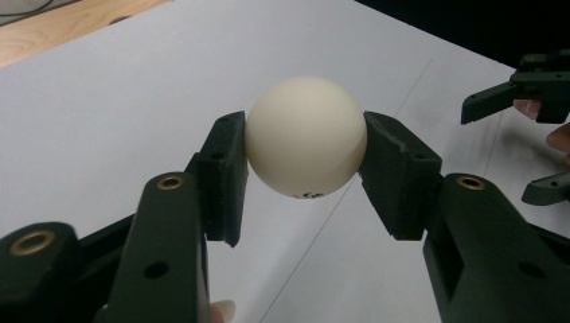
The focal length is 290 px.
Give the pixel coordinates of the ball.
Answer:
(305, 136)

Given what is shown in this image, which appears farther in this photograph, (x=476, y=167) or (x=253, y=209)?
(x=476, y=167)

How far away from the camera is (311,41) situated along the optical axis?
348 mm

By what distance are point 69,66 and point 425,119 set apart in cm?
34.4

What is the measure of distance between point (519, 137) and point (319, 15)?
0.276 m

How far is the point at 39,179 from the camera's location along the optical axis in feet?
0.643

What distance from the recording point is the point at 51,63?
10.48 inches

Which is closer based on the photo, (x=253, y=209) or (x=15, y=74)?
(x=253, y=209)

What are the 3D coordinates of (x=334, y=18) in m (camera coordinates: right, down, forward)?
(0.067, -0.193, 0.391)

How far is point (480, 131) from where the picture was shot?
29.1 cm

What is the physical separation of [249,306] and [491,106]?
23.8 centimetres

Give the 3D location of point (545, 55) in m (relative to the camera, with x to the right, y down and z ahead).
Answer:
(0.210, -0.085, 0.233)

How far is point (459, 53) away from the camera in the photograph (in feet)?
1.250

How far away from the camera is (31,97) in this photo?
0.782 feet

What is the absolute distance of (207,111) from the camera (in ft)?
0.838

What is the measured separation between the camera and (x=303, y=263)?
187mm

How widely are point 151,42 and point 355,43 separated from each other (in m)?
0.235

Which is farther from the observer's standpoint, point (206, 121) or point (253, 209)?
point (206, 121)
